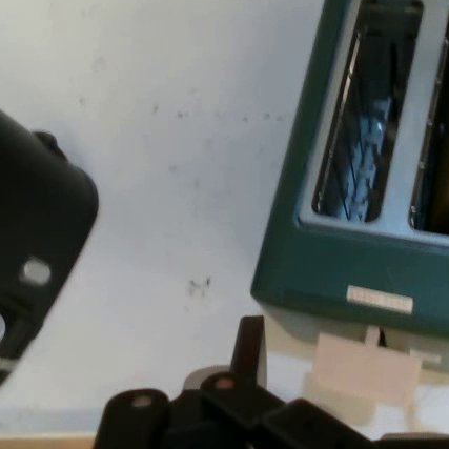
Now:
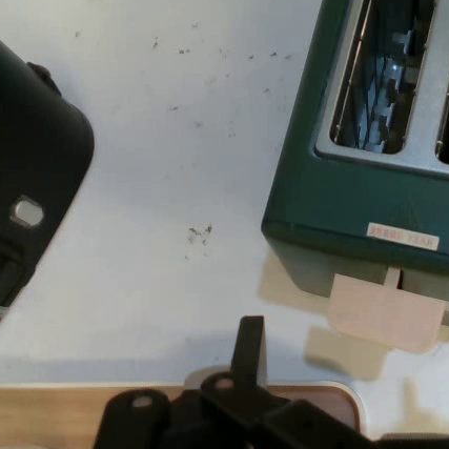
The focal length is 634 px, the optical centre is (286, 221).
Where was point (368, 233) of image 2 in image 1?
[348, 297]
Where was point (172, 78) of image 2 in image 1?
[172, 139]
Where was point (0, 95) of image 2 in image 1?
[11, 165]
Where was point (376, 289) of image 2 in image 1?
[357, 347]
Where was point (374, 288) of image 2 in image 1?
[355, 346]
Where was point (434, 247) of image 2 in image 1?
[409, 308]
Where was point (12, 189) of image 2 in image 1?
[20, 250]
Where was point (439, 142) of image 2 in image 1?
[412, 211]
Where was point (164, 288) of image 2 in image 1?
[165, 340]
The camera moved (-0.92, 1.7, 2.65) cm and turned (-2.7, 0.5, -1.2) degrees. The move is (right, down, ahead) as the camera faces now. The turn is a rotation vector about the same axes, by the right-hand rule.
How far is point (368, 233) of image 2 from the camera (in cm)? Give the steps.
Same point in image 1: (348, 297)
Lens distortion: small
Without the rotation = (348, 297) rotated by (2.7, -0.5, 1.2) degrees = (341, 268)
Parallax in y = 268 - 233 = 35 px
Pixels from centre = 268 - 221 = 47 px
Depth = (focal length · move down - pixels from centre · move ahead) / parallax = (634 · 1.7 - 47 · 2.65) / 35 = (1077.8 - 124.55) / 35 = 953.25 / 35 = 27.2 cm
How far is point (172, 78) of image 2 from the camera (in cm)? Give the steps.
Same point in image 1: (172, 139)
Lens distortion: small
Without the rotation = (172, 139) rotated by (2.7, -0.5, 1.2) degrees = (167, 106)
Parallax in y = 106 - 78 = 28 px
Pixels from centre = 106 - 221 = -115 px
Depth = (focal length · move down - pixels from centre · move ahead) / parallax = (634 · 1.7 - (-115) · 2.65) / 28 = (1077.8 - (-304.75)) / 28 = 1382.55 / 28 = 49.4 cm
